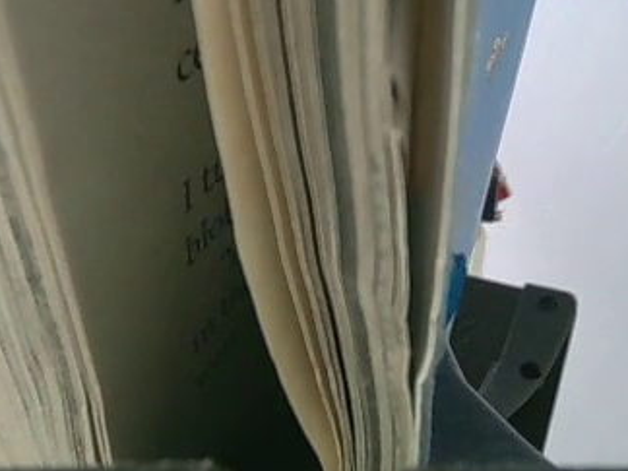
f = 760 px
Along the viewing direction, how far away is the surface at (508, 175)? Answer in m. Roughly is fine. About 0.74 m
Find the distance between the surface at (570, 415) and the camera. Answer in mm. About 747 mm
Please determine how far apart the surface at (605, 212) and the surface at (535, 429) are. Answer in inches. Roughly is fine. About 19 in
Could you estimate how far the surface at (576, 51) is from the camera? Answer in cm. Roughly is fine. About 68 cm
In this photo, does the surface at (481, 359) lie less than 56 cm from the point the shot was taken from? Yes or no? Yes
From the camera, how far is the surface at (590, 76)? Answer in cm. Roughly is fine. About 68 cm
